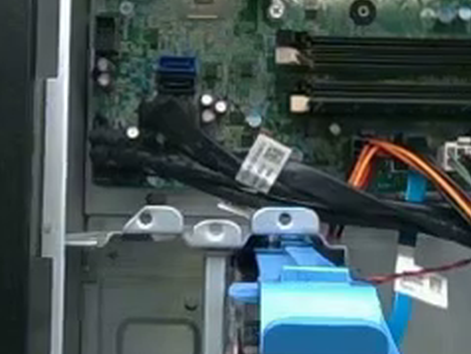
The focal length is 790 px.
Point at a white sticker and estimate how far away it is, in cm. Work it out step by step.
Location: (264, 163)
Edge pixels: (249, 189), (276, 141)
Apparent size = √((276 − 249)² + (189 − 141)²) = 55 px
Real size ≈ 2.0 cm
Depth = focal length × real size ÷ apparent size = 790 × 2.0 ÷ 55 = 28.7 cm
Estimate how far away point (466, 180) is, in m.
0.311
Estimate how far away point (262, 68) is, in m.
0.350
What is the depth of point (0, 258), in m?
0.187
